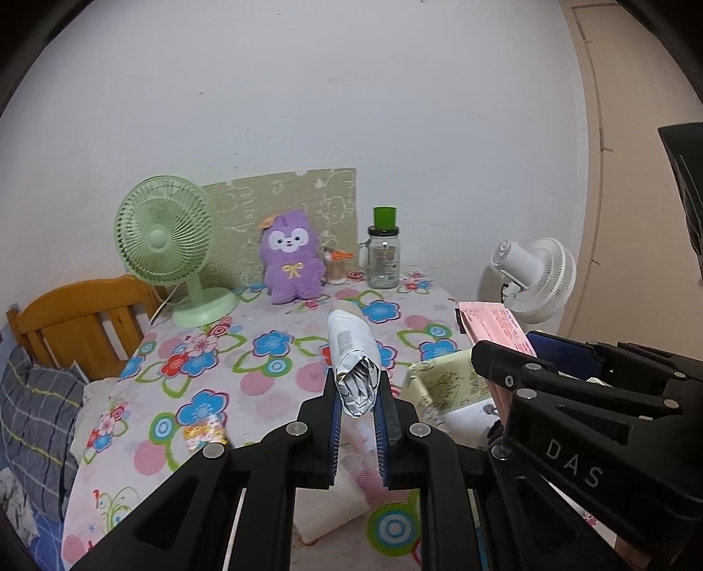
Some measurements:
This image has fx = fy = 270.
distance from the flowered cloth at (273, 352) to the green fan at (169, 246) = 271 millimeters.
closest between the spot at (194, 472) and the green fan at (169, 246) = The spot at (194, 472).
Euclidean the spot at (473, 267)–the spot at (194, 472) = 938 millimeters.
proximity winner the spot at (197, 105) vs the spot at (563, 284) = The spot at (197, 105).
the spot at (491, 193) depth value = 745 millimeters.
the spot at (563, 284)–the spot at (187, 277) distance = 931 millimeters.
